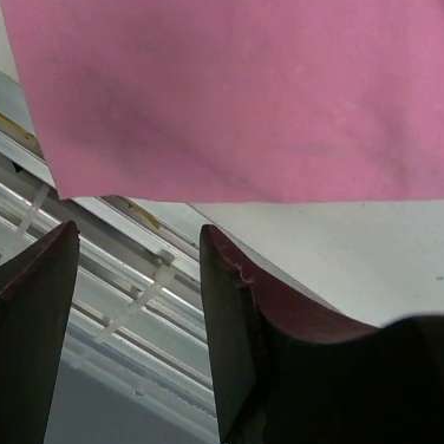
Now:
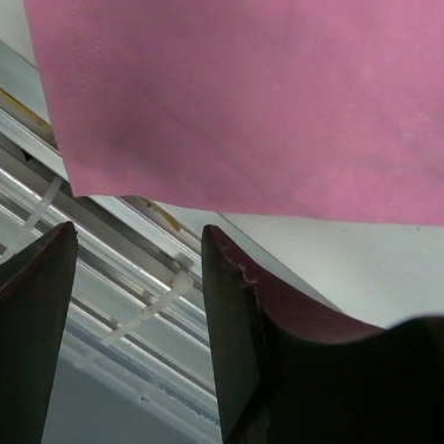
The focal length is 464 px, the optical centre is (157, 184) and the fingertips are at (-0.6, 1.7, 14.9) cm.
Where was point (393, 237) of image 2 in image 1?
[343, 214]
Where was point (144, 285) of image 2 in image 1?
[130, 280]
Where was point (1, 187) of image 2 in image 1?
out of view
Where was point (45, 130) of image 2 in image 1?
[32, 143]
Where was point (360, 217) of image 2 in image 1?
[312, 198]
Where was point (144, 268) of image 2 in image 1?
[129, 264]
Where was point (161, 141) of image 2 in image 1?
[133, 142]
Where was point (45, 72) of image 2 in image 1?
[28, 89]
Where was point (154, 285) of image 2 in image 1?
[139, 279]
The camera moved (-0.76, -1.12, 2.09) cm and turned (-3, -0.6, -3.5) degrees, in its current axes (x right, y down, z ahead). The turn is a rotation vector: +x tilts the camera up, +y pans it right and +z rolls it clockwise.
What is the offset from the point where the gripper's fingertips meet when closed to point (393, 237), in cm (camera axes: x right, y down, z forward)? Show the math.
In image 1: (343, 214)
Lens distortion: small
With the camera's turn undone = (343, 214) rotated by (3, 0.6, 3.5) degrees = (347, 201)
Parallax in x = 347 - 393 = -46 px
Pixels from centre = 347 - 157 = 190 px
Depth = (focal length × move right - pixels from centre × move ahead) / parallax = (464 × (-0.76) - 190 × 2.09) / (-46) = (-352.64 - 397.1) / (-46) = -749.74 / (-46) = 16.3 cm
Right of the camera = (x - centre x) × depth / focal length = (393 - 157) × 16.3 / 464 = 8.3 cm
Down from the camera = (y - centre y) × depth / focal length = (237 - 184) × 16.3 / 464 = 1.9 cm
From the fingertips = (right, down, depth) - fingertips = (8.3, 1.9, 16.3) - (-0.6, 1.7, 14.9) = (8.9, 0.2, 1.4) cm
Between the fingers? no
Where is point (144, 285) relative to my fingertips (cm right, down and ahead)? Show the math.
In image 1: (130, 280)
Lens distortion: small
With the camera's turn undone = (130, 280) rotated by (3, 0.6, 3.5) degrees = (130, 253)
Parallax in y = 253 - 285 = -32 px
Pixels from centre = 253 - 184 = 69 px
Depth = (focal length × move down - pixels from centre × move ahead) / parallax = (464 × (-1.12) - 69 × 2.09) / (-32) = (-519.68 - 144.21) / (-32) = -663.89 / (-32) = 20.7 cm
Right of the camera = (x - centre x) × depth / focal length = (144 - 157) × 20.7 / 464 = -0.6 cm
Down from the camera = (y - centre y) × depth / focal length = (285 - 184) × 20.7 / 464 = 4.5 cm
From the fingertips = (right, down, depth) - fingertips = (-0.6, 4.5, 20.7) - (-0.6, 1.7, 14.9) = (0.0, 2.8, 5.8) cm
Between the fingers? no
